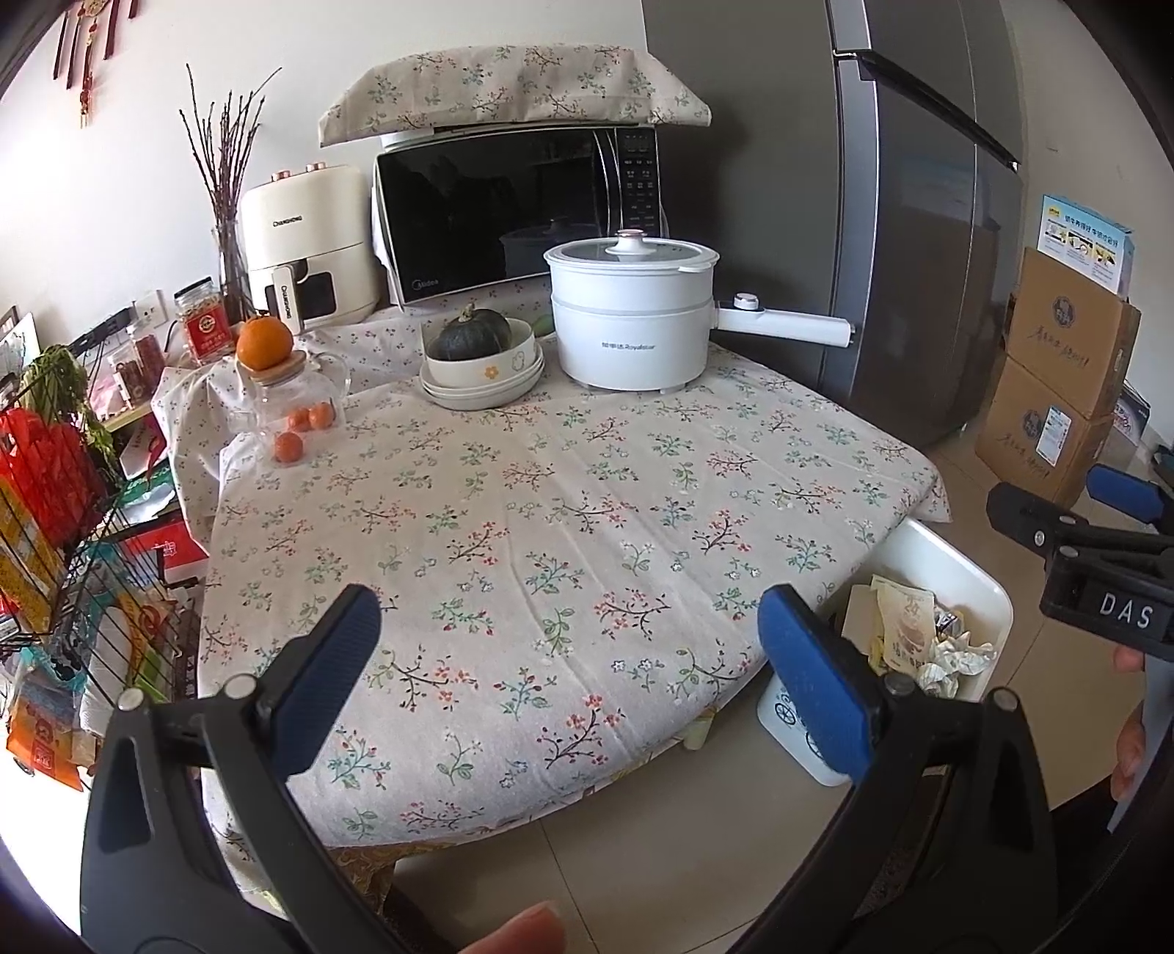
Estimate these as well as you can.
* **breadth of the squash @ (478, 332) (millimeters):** 98
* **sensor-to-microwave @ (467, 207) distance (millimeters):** 579
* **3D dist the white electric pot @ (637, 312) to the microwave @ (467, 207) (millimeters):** 314
